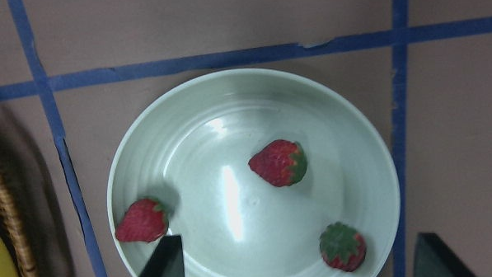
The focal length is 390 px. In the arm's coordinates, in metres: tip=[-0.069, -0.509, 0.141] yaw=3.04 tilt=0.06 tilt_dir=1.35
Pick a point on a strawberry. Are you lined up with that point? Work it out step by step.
Strawberry: at (281, 163)
Where the gripper would land: (292, 175)
Error right in the picture ≈ -0.007 m
Error up in the picture ≈ 0.007 m
Picture right, in the arm's axes = (cos(yaw), sin(yaw)) = (cos(3.04), sin(3.04)) = (-0.995, 0.101)
Picture up, in the arm's axes = (-sin(yaw), cos(yaw)) = (-0.101, -0.995)
Move = error right × picture right + error up × picture up = -0.007 × (-0.995, 0.101) + 0.007 × (-0.101, -0.995) = (0.006, -0.008) m
New position = tip + move = (-0.069, -0.509) + (0.006, -0.008) = (-0.063, -0.517) m
Length of the move = √(0.006² + (-0.008)²) = 0.010 m
Lined up (within 0.02 m)? 0.010 < 0.02, so yes
